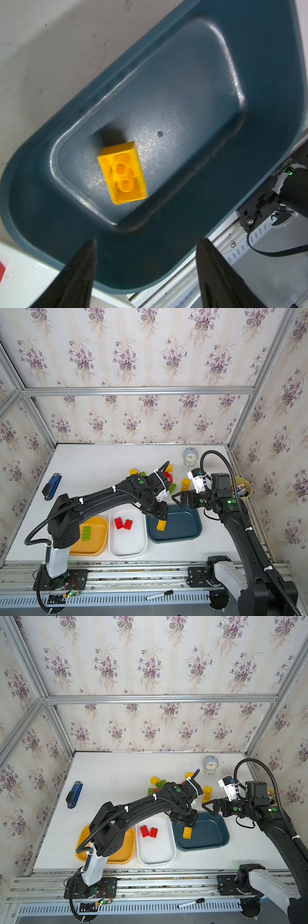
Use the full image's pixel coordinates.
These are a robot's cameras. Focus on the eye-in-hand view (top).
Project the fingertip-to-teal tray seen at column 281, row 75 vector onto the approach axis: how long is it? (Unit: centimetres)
11.4
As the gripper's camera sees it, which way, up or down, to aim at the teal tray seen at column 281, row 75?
up
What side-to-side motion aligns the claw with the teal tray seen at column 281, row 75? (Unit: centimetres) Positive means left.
-12.7
